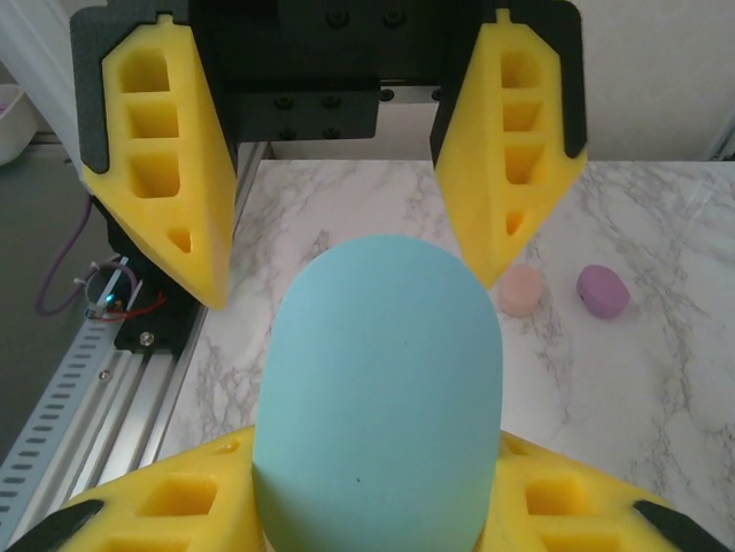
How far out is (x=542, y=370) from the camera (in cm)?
43.1

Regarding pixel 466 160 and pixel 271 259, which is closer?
pixel 466 160

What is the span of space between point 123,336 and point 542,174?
459 millimetres

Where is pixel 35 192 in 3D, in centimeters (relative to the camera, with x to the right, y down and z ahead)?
(-47.7, -12.5, 64.4)

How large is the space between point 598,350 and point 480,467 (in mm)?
430

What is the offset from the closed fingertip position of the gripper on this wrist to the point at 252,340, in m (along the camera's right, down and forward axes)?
(-0.118, 0.027, 0.369)

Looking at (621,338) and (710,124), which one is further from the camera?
(710,124)

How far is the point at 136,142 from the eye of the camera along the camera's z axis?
100 mm

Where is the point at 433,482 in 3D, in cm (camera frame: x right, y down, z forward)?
(1.0, 3.2, 7.1)

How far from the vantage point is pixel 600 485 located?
67 mm

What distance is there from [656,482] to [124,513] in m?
0.420

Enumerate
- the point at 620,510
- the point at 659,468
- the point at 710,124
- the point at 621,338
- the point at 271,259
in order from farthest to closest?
the point at 710,124 > the point at 271,259 > the point at 621,338 > the point at 659,468 > the point at 620,510

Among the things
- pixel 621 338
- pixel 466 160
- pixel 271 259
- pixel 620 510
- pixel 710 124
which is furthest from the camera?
pixel 710 124

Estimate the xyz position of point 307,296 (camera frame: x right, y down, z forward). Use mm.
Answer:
(-10, 3, 77)

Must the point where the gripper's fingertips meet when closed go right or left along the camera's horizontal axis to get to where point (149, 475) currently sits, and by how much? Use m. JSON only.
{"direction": "left", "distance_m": 0.035}

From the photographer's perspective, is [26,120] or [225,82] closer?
[225,82]

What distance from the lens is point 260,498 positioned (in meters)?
0.065

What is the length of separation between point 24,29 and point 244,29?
0.298 m

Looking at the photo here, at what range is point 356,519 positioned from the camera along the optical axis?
0.230 ft

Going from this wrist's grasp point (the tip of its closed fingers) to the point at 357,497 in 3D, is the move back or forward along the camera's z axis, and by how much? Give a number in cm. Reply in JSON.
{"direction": "back", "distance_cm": 2.3}

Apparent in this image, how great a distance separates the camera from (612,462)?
1.217 ft

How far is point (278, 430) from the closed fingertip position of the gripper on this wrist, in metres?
0.028

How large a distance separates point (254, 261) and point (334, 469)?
490mm

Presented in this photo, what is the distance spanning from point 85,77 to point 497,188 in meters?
0.097

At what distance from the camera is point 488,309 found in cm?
7.7

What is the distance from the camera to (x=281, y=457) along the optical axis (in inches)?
2.83

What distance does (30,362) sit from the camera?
1.486ft
